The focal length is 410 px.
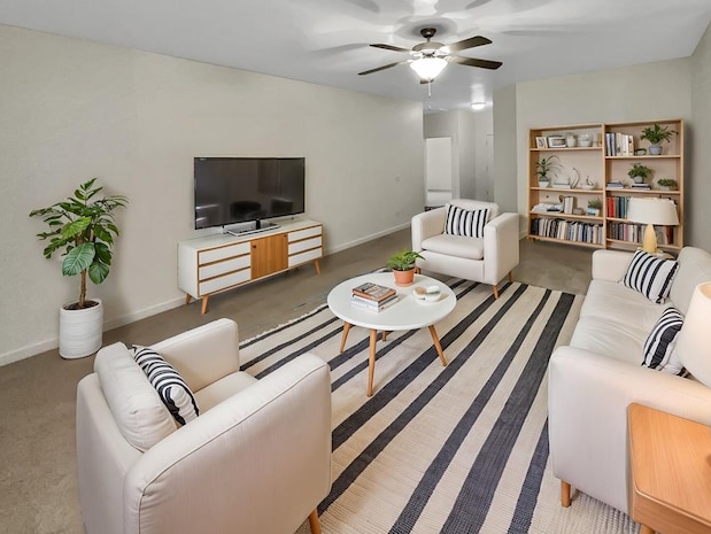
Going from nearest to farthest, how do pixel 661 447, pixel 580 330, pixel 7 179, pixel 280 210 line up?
pixel 661 447
pixel 580 330
pixel 7 179
pixel 280 210

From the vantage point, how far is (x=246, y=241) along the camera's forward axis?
412 cm

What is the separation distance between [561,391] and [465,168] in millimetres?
8774

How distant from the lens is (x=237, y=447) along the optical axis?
1.09m

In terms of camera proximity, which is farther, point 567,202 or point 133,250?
point 567,202

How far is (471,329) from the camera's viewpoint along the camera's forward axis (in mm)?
3235

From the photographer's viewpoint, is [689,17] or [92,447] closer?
[92,447]

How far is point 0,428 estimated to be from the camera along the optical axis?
2.20 metres

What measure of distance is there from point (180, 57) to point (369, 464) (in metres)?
3.83

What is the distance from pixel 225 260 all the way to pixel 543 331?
290 cm

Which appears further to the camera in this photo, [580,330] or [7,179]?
[7,179]

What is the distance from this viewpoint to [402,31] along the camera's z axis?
3312 millimetres

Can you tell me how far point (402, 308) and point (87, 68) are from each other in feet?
10.1

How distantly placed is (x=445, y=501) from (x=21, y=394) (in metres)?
2.62

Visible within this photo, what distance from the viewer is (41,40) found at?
2.96 m

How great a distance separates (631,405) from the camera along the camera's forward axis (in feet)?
4.43

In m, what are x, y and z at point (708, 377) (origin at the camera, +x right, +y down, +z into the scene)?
(0.99, 0.31, 1.13)

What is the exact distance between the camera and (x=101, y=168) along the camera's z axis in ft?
11.0

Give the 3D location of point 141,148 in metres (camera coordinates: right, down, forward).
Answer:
(-1.89, -1.05, 3.60)

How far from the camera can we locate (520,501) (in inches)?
64.2

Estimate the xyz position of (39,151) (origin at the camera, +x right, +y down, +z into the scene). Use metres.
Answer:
(-2.32, -0.85, 2.99)

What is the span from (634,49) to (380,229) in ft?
13.1

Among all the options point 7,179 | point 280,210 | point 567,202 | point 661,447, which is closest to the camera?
point 661,447
